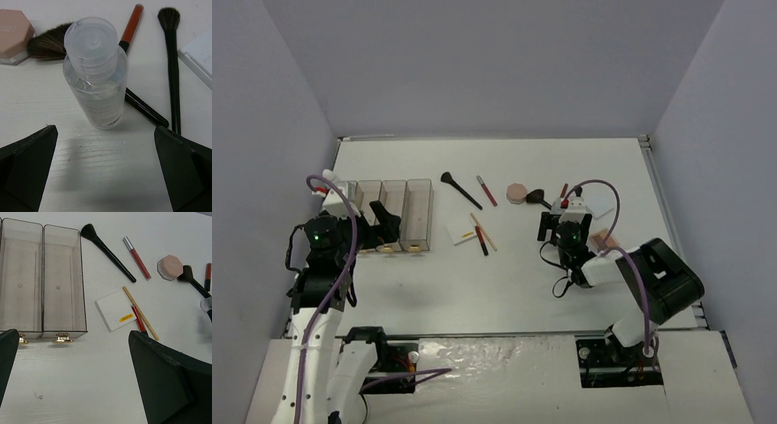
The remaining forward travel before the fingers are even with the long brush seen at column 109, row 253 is 32.4 centimeters.
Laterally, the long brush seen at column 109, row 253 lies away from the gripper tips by 7.4 centimeters to the right.
